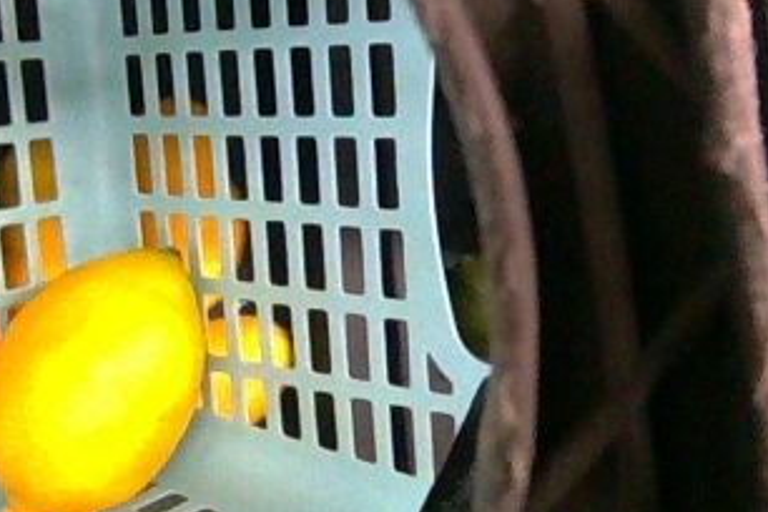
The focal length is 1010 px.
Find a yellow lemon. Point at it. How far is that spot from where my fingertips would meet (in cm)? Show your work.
Where the fingertips would meet: pixel (535, 405), depth ≈ 10.2 cm
Yellow lemon: pixel (94, 382), depth ≈ 30.2 cm
Forward = object depth − fingertip depth = 30.2 − 10.2 = 20.0 cm
Right of the fingertips ≈ -11.6 cm
Down from the fingertips ≈ 3.6 cm
Straight-line distance = √(forward² + right² + down²) = √(20.0² + (-11.6)² + 3.6²) = 23.4 cm
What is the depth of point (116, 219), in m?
0.341
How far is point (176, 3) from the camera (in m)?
0.319
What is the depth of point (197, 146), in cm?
32.3
